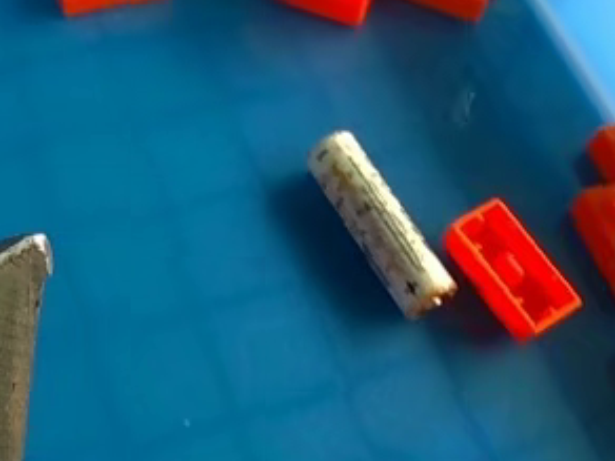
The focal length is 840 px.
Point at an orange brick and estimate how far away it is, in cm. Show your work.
Pixel: (512, 266)
Opposite edges: (465, 215), (553, 325)
Apparent span = √((553 − 465)² + (325 − 215)²) = 141 px
Physical span ≈ 3.0 cm
Distance from the camera = focal length × physical span / apparent span = 840 × 3.0 / 141 = 17.9 cm
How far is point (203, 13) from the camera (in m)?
0.219
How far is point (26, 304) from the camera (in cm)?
9.3
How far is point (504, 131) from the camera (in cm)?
21.0
